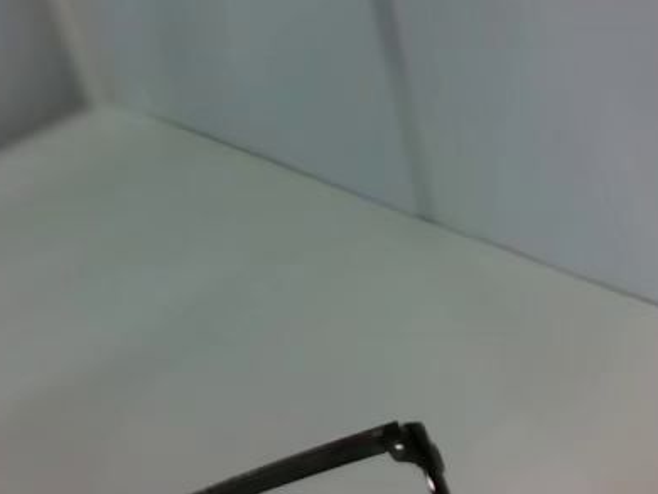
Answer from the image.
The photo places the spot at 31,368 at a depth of 0.600 metres.
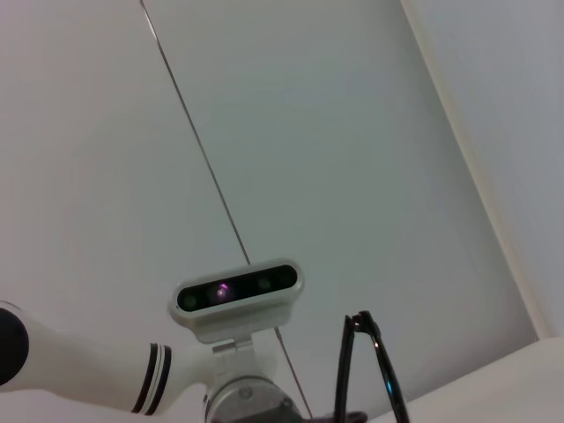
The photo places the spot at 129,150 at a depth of 0.711 metres.
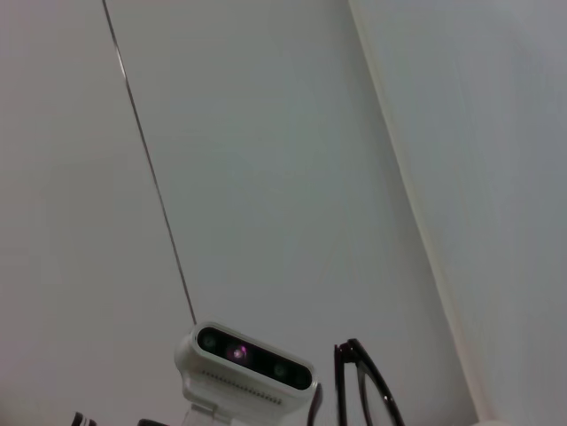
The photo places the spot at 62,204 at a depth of 0.680 metres.
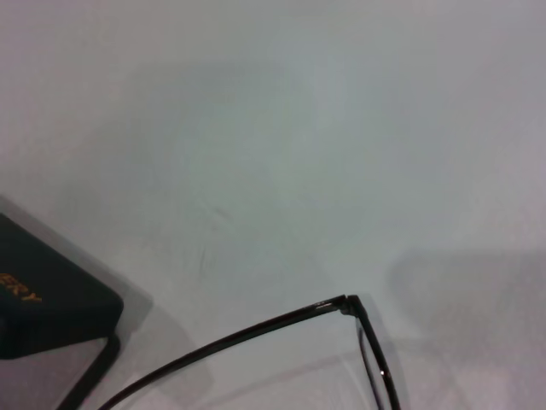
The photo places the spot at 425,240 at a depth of 0.271 metres.
